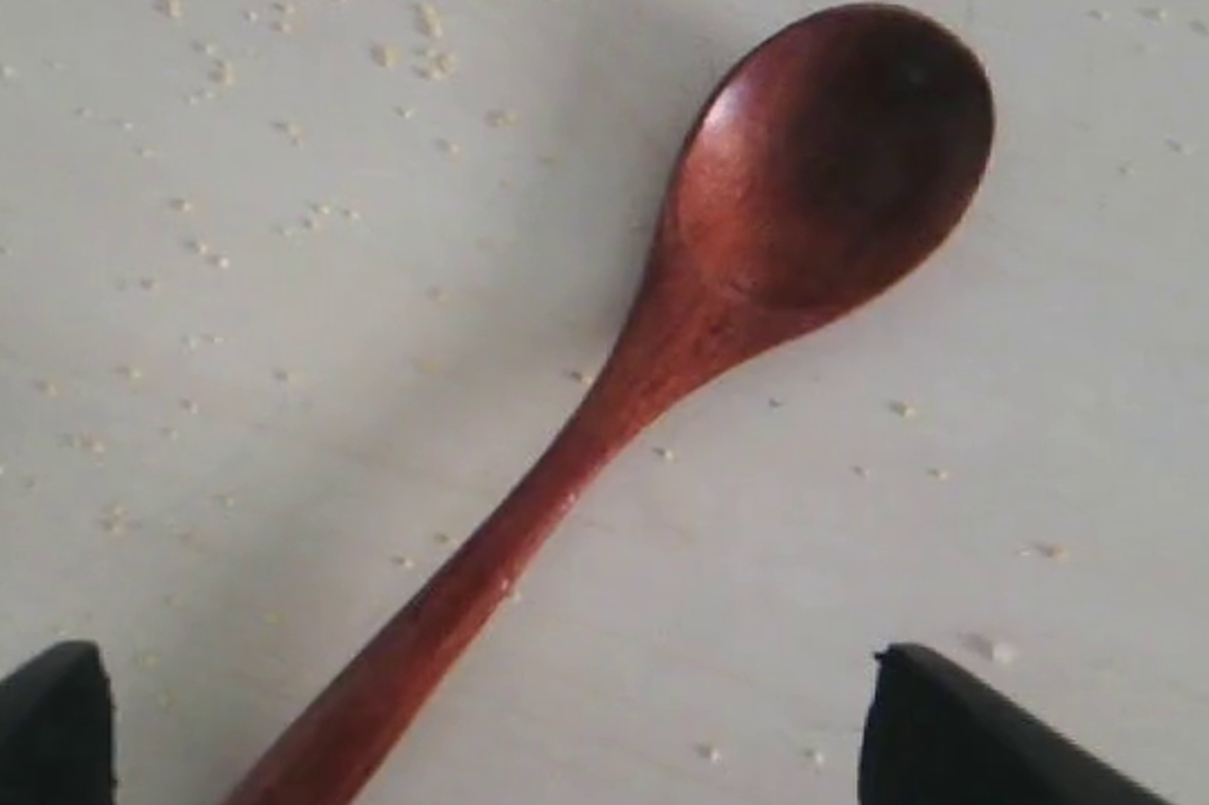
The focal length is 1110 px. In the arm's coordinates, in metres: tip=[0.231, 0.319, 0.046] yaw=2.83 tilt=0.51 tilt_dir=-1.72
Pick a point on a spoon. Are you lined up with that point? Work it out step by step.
Spoon: at (835, 152)
Going straight down, the gripper lands at: (515, 681)
Gap right in the image ≈ 0.048 m
Gap up in the image ≈ 0.082 m
Image right, in the arm's axes = (cos(yaw), sin(yaw)) = (cos(2.83), sin(2.83)) = (-0.952, 0.307)
Image up, in the arm's axes = (-sin(yaw), cos(yaw)) = (-0.307, -0.952)
Move = gap right · image right + gap up · image up = 0.048 · (-0.952, 0.307) + 0.082 · (-0.307, -0.952) = (-0.071, -0.063) m
Goal = tip + move = (0.231, 0.319) + (-0.071, -0.063) = (0.160, 0.256) m
Length of the move = √((-0.071)² + (-0.063)²) = 0.095 m
Lined up (within 0.02 m)? 0.095 ≥ 0.02, so no
